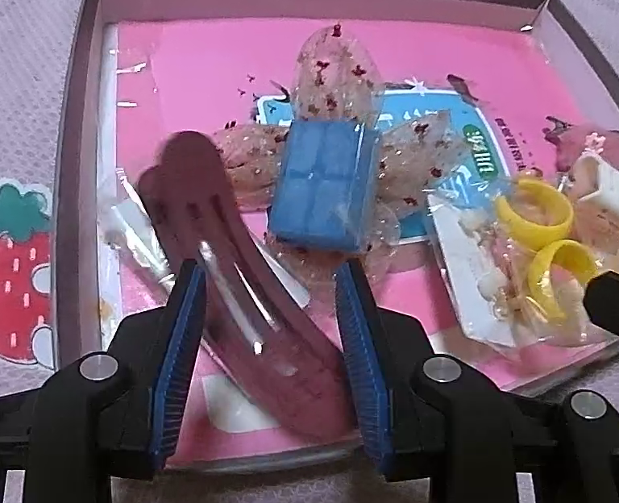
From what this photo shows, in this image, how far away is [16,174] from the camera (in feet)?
0.59

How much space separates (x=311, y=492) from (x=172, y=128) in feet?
0.53

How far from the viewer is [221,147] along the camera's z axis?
0.607ft

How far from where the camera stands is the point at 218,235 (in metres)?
0.16

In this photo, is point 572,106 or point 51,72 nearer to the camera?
point 51,72

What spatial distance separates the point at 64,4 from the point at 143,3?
0.05m

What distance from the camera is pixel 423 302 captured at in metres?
0.20

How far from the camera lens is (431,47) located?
276mm

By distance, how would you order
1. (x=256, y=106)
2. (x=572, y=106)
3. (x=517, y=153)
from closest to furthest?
(x=256, y=106), (x=517, y=153), (x=572, y=106)

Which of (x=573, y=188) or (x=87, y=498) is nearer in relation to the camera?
(x=87, y=498)

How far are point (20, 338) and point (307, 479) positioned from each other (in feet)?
0.37

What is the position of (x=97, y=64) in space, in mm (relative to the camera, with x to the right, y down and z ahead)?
(-100, -86, 207)

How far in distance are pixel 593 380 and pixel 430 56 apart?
199 millimetres

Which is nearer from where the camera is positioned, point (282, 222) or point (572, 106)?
point (282, 222)

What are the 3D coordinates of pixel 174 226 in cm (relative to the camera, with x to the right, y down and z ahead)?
(-4.5, -0.8, 16.4)

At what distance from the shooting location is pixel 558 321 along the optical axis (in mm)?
174

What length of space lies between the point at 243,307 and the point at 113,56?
154 mm

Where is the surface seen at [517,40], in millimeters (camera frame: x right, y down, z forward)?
(150, -140, 304)

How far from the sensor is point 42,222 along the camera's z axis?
0.18m

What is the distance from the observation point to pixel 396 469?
7.3 centimetres

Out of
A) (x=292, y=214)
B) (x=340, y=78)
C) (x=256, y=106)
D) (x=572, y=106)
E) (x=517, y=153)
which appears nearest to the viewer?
(x=292, y=214)

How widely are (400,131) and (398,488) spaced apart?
0.13 meters

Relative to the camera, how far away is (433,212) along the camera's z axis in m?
0.19
